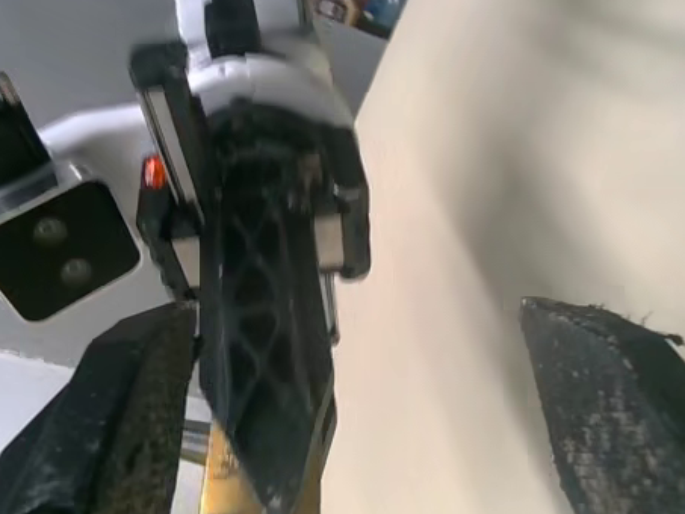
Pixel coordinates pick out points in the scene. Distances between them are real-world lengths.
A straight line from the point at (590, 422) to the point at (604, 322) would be 0.013 meters long.
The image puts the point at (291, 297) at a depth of 0.120 meters.
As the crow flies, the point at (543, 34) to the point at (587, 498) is 0.253 meters.
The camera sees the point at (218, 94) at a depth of 0.157 meters.
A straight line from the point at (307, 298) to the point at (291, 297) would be 0.004 meters long.
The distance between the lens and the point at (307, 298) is 0.123 meters.
